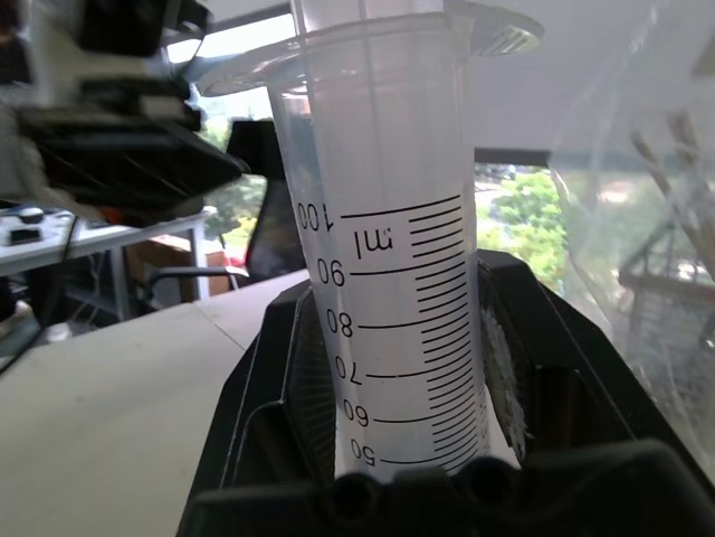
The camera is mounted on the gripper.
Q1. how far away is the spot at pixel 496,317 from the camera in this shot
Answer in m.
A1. Its depth is about 0.077 metres.

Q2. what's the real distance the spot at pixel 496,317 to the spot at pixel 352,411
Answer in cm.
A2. approx 3.5 centimetres

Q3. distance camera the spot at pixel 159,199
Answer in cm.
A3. 15.1 centimetres, roughly.

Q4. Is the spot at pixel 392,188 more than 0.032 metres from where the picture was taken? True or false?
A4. true

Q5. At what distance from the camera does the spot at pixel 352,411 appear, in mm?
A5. 90 millimetres from the camera.

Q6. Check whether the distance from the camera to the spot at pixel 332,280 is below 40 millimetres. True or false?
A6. false

